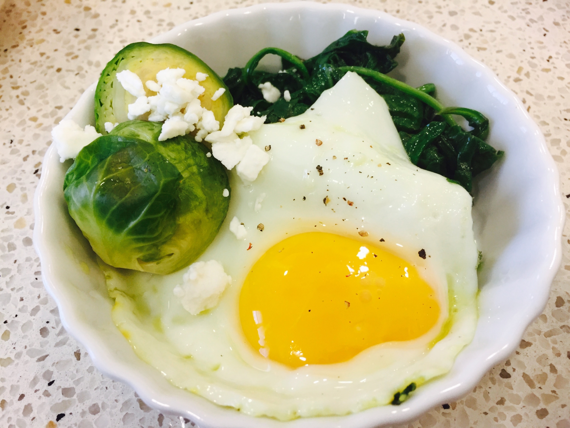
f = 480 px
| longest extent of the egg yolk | 4.3 cm |
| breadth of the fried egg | 7.5 cm |
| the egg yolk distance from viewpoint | 10.5 cm |
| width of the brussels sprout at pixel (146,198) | 3.4 cm |
